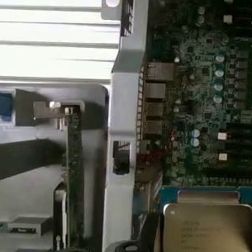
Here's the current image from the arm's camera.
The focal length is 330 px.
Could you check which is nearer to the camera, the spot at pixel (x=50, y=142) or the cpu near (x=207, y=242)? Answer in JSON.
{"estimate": "cpu near (x=207, y=242)"}
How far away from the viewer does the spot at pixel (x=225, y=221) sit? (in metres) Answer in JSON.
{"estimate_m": 0.128}
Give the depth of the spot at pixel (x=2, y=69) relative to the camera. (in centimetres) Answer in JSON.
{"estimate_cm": 39.3}
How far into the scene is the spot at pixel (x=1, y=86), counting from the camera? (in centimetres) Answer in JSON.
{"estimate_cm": 39.3}
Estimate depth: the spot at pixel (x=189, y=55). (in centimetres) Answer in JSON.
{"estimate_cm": 33.4}
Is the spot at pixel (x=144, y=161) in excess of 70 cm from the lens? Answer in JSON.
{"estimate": false}
